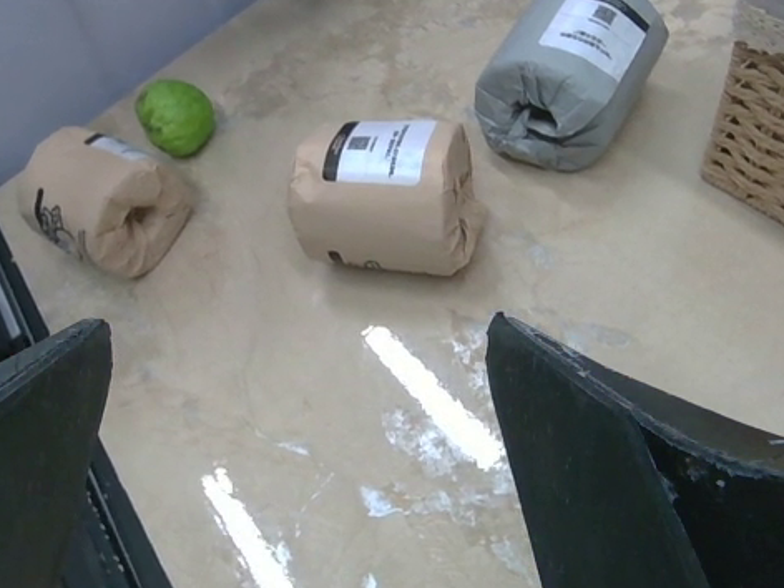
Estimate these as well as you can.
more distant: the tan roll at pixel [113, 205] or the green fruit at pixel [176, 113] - the green fruit
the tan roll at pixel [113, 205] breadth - 0.142 meters
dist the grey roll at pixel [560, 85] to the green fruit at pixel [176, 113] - 0.343 meters
